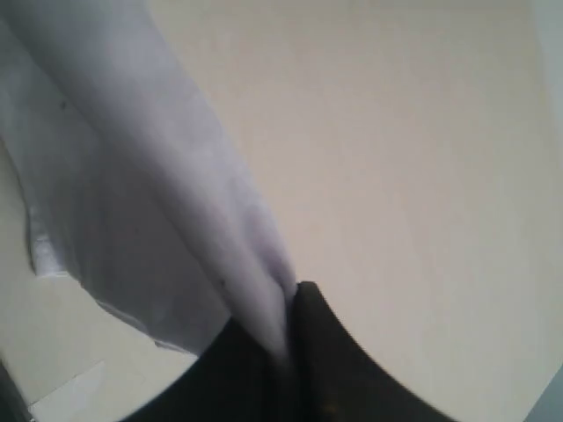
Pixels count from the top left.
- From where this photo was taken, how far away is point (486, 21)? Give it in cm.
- About 52.3 cm.
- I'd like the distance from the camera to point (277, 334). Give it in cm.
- About 9.1 cm.
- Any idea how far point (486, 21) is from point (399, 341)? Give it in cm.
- About 38.6 cm.
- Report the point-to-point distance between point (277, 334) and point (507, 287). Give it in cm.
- About 55.0 cm.
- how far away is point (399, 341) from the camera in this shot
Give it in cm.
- About 43.6 cm.
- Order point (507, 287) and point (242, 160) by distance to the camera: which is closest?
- Point (242, 160).
